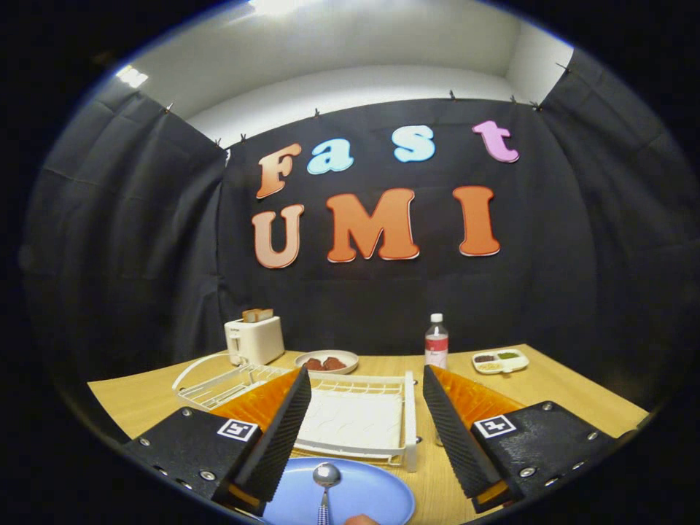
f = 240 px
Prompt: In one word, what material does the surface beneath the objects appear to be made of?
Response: Wood

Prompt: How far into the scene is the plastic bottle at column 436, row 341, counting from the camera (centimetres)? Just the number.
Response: 51.0

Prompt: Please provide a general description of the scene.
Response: A fisheye view shows a two-jawed gripper above a table that holds a toaster with bread in it, a white rack, a bottle, a compartmented dish, a plate of dark food and a blue plate with a spoon. Behind the table, black curtains bear colourful letters that spell "Fast UMI".

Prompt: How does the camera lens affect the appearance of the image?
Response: The wide-angle lens produces a rounded, distorted view with dark corners.

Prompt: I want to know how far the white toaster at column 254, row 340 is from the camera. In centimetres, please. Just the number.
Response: 60.7

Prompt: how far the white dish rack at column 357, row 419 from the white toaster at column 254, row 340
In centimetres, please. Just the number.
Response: 40.0

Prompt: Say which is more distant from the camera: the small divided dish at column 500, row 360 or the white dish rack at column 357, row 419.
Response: small divided dish

